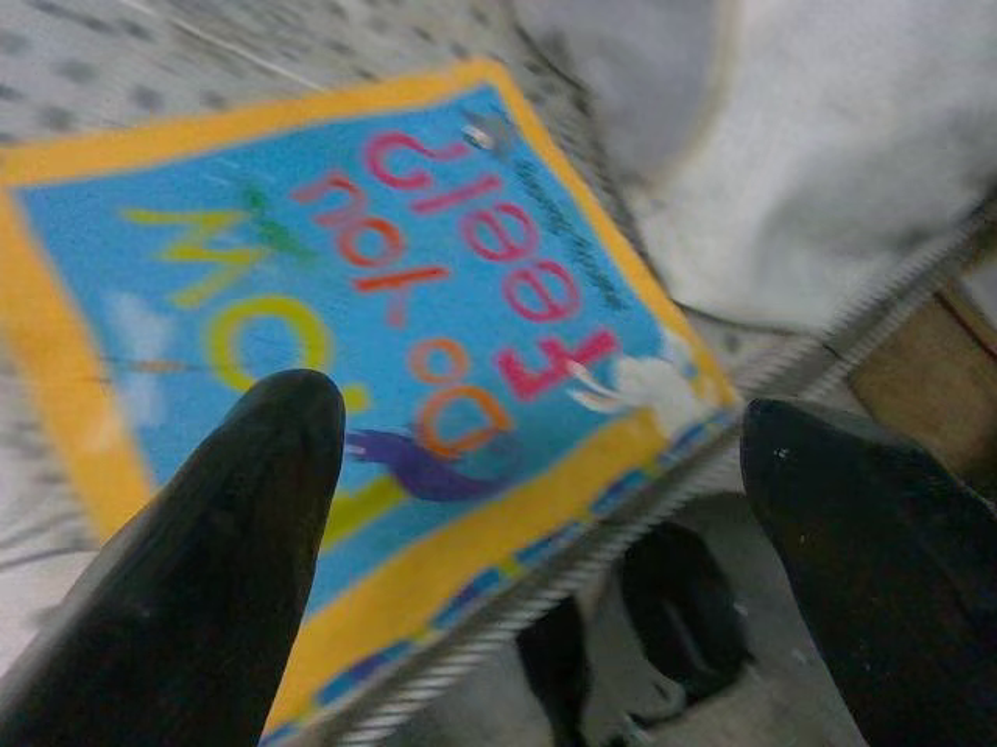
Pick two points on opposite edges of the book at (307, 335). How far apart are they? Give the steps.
True span: about 18.0 cm
Edges: (81, 499), (561, 152)
Span in the image = sqrt((561 - 81)^2 + (499 - 152)^2) = 592 px
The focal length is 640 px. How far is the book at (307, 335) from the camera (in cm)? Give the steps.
Depth = focal length * true span / span in the image = 640 * 18.0 / 592 = 19.5 cm
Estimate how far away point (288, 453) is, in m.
0.076
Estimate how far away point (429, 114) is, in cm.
21.5
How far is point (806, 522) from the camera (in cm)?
8.4
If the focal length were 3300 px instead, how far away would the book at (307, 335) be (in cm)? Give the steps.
Depth = focal length * true span / span in the image = 3300 * 18.0 / 592 = 100.3 cm
